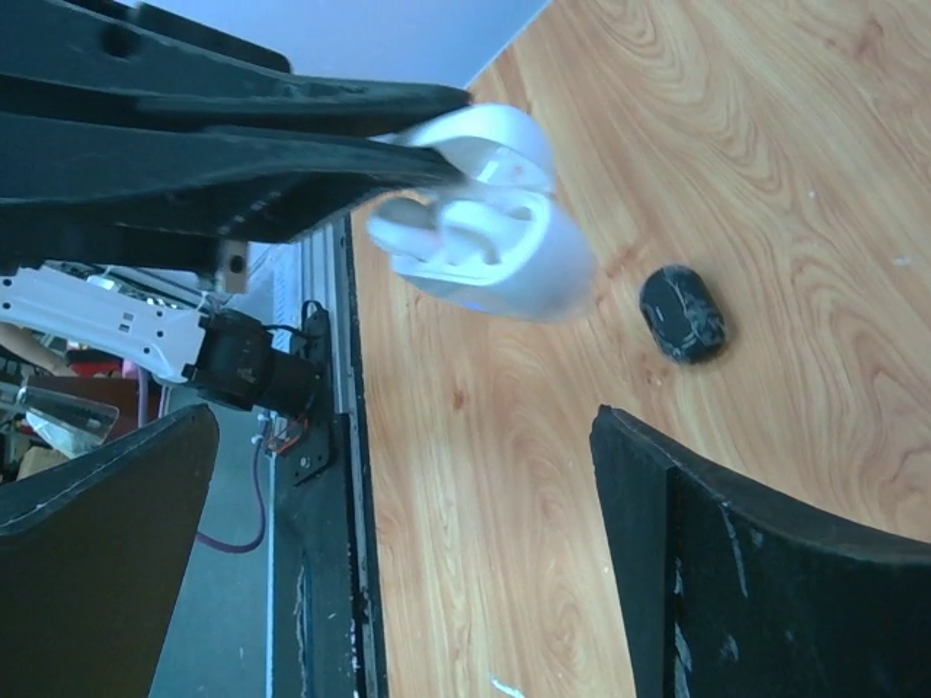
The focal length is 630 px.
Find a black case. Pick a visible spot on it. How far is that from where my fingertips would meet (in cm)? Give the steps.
Where the fingertips would meet: at (396, 421), depth ≈ 14.9 cm
Black case: at (682, 313), depth ≈ 35.8 cm
Forward = object depth − fingertip depth = 35.8 − 14.9 = 20.9 cm
Right of the fingertips ≈ 15.6 cm
Down from the fingertips ≈ -3.6 cm
Total distance = √(forward² + right² + down²) = √(20.9² + 15.6² + (-3.6)²) = 26.3 cm
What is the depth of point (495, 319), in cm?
51.2
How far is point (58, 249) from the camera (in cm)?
16.2
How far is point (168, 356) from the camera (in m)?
0.554
